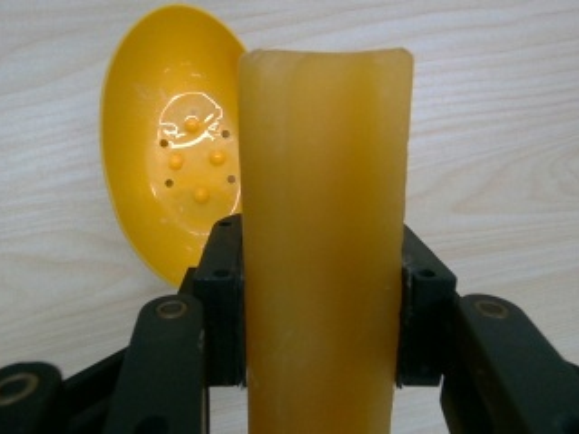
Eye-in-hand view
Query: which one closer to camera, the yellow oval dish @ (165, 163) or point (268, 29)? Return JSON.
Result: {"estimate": "yellow oval dish @ (165, 163)"}
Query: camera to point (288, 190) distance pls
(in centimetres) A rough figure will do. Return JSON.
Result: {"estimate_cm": 7}
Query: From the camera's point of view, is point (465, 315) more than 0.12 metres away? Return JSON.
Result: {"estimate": false}
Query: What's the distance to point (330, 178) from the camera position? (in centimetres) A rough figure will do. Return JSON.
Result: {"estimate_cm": 7}
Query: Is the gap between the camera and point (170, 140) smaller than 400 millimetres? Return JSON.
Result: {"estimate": true}
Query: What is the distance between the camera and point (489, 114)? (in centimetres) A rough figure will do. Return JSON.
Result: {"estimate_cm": 26}
